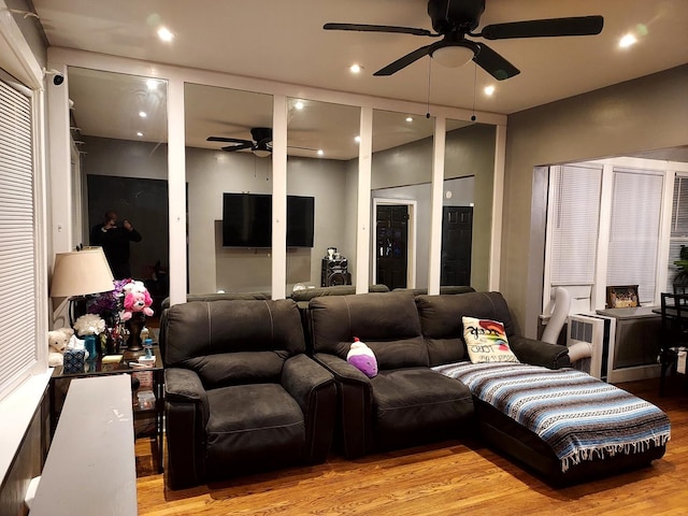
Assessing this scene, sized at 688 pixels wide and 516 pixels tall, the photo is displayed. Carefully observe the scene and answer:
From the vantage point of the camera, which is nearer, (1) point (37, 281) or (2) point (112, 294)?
(1) point (37, 281)

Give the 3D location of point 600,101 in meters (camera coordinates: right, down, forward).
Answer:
(2.08, -1.27, 3.64)

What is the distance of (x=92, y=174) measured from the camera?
129 inches

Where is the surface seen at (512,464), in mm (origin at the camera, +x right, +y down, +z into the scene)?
(1114, 1370, 2971)

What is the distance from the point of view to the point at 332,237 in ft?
13.6

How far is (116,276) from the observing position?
335cm

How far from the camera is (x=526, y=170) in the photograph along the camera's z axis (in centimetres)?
434

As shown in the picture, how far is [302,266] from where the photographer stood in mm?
3980

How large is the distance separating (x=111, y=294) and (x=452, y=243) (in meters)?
3.13

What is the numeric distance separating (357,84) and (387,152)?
809mm

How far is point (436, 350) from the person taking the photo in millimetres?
3842

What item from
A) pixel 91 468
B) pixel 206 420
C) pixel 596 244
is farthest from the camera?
pixel 596 244

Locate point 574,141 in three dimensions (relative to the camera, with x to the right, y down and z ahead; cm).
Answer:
(199, -100, 386)

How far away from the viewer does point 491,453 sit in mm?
3137

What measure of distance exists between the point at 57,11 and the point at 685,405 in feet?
18.2

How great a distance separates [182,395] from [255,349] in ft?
2.75

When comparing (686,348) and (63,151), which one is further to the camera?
(686,348)

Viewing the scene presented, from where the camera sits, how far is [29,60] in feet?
7.03

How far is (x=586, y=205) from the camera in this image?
15.2ft

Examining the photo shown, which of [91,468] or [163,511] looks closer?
[91,468]

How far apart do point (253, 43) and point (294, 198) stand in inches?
53.1

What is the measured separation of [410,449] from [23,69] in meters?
3.17

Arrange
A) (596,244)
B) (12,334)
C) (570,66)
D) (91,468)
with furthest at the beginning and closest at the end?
(596,244)
(570,66)
(12,334)
(91,468)
